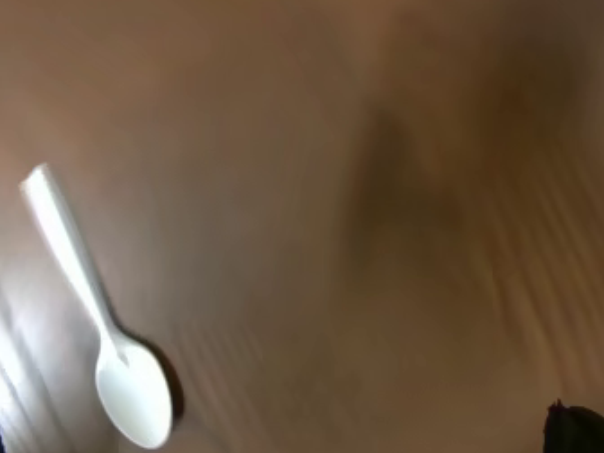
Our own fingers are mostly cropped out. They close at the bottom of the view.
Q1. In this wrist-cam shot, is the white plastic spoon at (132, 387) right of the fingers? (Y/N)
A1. N

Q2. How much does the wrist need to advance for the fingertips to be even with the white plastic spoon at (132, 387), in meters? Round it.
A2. 0.19 m

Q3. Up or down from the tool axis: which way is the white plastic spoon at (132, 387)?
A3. down

